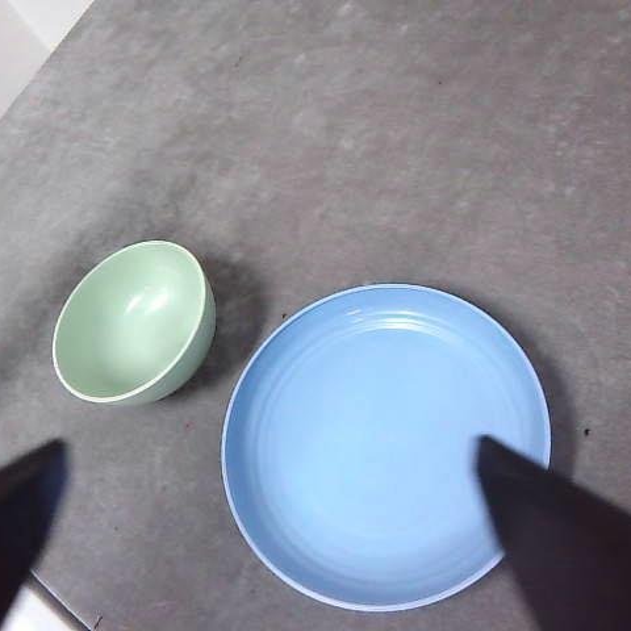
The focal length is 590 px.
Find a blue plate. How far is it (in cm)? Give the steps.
Location: (360, 408)
Endpoints: (307, 593), (455, 298)
Apparent size = √((455 - 307)² + (593 - 298)²) = 330 px
Physical size ≈ 19.6 cm
Depth = focal length · physical size / apparent size = 590 · 19.6 / 330 = 35.0 cm
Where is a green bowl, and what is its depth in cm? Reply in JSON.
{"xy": [133, 335], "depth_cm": 50.4}
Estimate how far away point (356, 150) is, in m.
0.506
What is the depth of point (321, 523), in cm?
36.3
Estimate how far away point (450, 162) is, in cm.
46.1
